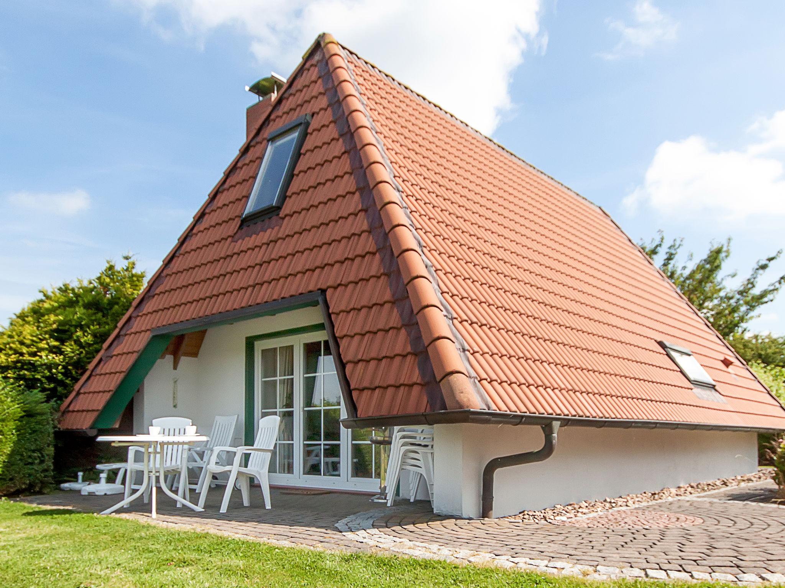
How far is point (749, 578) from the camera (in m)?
4.184
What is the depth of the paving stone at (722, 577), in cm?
420.3
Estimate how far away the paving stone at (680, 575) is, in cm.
427.0
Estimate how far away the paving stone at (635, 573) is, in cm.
432.2
